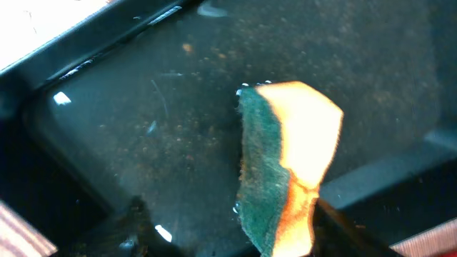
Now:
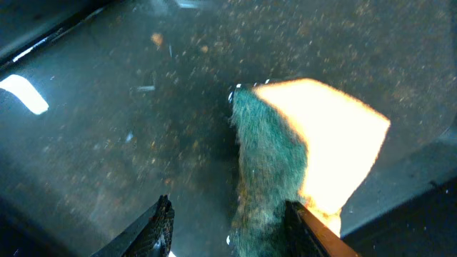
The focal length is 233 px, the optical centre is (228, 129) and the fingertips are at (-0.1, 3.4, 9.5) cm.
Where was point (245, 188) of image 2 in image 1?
[245, 162]
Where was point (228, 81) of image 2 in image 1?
[238, 80]
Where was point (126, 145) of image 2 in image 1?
[158, 127]
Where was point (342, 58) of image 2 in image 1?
[328, 65]
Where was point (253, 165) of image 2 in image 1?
[251, 143]
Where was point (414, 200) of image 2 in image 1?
[393, 187]
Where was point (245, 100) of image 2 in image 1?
[248, 95]
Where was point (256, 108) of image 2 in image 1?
[258, 101]
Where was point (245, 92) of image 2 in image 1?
[248, 89]
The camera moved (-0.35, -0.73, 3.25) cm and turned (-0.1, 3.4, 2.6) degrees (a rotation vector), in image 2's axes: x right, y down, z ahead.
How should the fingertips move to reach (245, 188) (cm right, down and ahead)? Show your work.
Same point in image 1: (245, 162)
Lens distortion: small
Corrected for the turn = (245, 162) rotated by (0.1, -3.4, -2.6) degrees = (233, 161)
Shift in y = 161 − 188 = -27 px
Pixels from centre = 161 − 129 = 32 px
Depth = (focal length × move down − pixels from centre × move ahead) / shift = (233 × (-0.73) − 32 × 3.25) / (-27) = (-170.09 − 104) / (-27) = -274.09 / (-27) = 10.2 cm
Right of the camera = (x − centre x) × depth / focal length = (245 − 228) × 10.2 / 233 = 0.7 cm
Down from the camera = (y − centre y) × depth / focal length = (188 − 129) × 10.2 / 233 = 2.6 cm
Offset = (right, down, depth) − fingertips = (0.7, 2.6, 10.2) − (-0.1, 3.4, 9.5) = (0.8, -0.8, 0.7) cm
Between the fingers? maybe
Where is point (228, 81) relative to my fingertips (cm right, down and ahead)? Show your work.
Same point in image 1: (238, 80)
Lens distortion: small
Corrected for the turn = (238, 80) rotated by (0.1, -3.4, -2.6) degrees = (222, 80)
Shift in x = 222 − 228 = -6 px, too small to triangulate
Depth ≈ 10.3 cm
Right of the camera = (x − centre x) × depth / focal length = (228 − 228) × 10.3 / 233 = 0.0 cm
Down from the camera = (y − centre y) × depth / focal length = (81 − 129) × 10.3 / 233 = -2.1 cm
Offset = (right, down, depth) − fingertips = (0.0, -2.1, 10.3) − (-0.1, 3.4, 9.5) = (0.1, -5.5, 0.8) cm
Between the fingers? no
